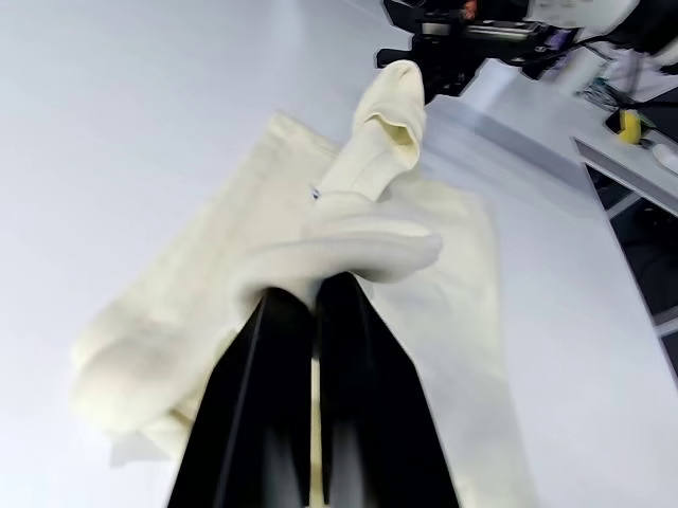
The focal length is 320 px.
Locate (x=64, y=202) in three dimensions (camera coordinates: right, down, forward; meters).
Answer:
(-0.167, -0.040, 0.192)

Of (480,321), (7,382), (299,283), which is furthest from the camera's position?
(480,321)

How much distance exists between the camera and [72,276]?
0.565ft

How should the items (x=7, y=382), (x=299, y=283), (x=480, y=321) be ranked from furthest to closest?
(x=480, y=321), (x=7, y=382), (x=299, y=283)

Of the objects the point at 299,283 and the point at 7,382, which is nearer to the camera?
the point at 299,283

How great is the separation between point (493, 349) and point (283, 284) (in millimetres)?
212

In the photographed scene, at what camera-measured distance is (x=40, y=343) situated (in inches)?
5.92

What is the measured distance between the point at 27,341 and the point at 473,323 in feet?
0.87

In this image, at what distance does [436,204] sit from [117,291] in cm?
27.7

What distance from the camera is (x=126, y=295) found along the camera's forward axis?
17.6 centimetres

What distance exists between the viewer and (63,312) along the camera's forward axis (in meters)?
0.16

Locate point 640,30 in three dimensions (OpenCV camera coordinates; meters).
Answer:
(0.245, -0.197, 0.254)

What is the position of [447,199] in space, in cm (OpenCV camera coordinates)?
(11.1, -7.5, 33.9)

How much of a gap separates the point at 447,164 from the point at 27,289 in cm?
39.3

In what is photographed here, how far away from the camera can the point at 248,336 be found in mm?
65

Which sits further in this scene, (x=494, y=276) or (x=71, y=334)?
(x=494, y=276)

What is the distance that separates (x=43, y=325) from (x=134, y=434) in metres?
0.07

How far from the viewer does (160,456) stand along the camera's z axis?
140mm

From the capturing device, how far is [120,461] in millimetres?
136

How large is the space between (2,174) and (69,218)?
5.3cm

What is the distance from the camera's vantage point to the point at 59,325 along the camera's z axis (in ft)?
0.52

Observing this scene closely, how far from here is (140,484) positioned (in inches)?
5.27
